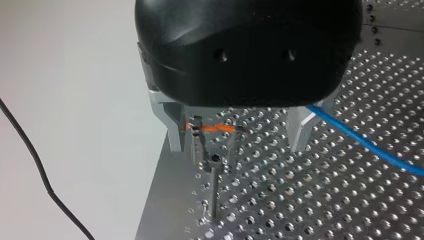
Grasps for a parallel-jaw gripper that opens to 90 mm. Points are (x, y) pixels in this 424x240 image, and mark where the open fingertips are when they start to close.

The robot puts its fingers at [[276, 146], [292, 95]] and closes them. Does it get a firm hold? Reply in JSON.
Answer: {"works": false, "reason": "misses"}

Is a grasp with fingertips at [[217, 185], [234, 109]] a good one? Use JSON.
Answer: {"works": true}

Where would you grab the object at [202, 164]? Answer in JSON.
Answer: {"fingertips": [[203, 176], [233, 120]]}

